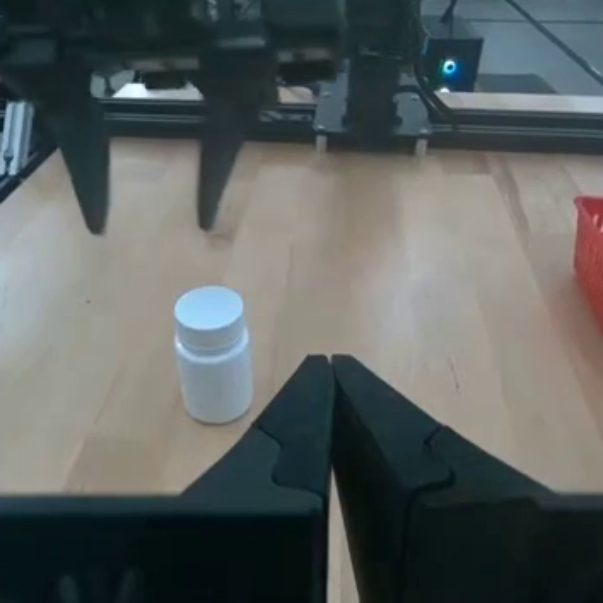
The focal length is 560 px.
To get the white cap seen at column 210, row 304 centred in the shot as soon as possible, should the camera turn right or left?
Left.
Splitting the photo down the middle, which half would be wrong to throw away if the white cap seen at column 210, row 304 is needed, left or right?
Left.
